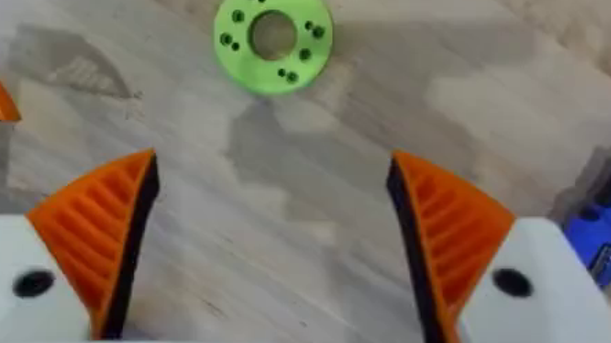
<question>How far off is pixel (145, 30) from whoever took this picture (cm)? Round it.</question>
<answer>39 cm</answer>
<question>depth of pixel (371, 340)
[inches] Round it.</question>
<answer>18 in</answer>
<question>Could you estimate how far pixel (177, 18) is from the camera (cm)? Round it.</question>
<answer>38 cm</answer>
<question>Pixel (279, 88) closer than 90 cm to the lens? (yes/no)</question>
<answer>yes</answer>
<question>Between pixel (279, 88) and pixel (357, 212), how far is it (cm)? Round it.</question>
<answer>12 cm</answer>
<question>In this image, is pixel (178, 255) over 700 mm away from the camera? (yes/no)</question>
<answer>no</answer>
